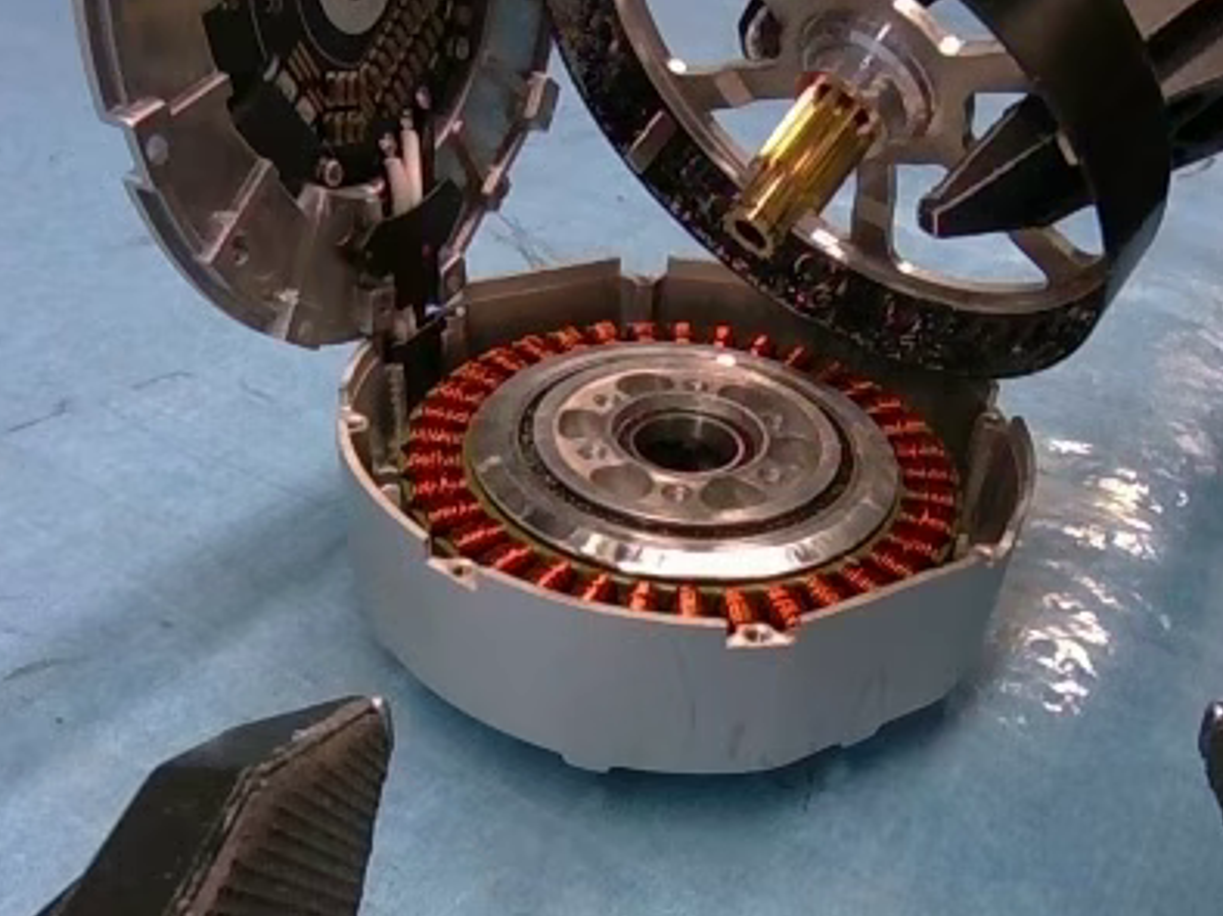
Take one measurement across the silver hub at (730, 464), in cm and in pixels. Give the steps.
Actual size ~ 5.8 cm
Endpoints: (473, 464), (895, 464)
Size in the image = 895 - 473 = 422 px
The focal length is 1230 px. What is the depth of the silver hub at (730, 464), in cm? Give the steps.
Depth = focal length * actual size / size in the image = 1230 * 5.8 / 422 = 16.9 cm
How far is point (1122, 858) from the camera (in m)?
0.157
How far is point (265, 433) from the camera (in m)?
0.209
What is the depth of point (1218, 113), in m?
0.150
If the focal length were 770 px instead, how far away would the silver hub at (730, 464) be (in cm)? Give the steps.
Depth = focal length * actual size / size in the image = 770 * 5.8 / 422 = 10.6 cm
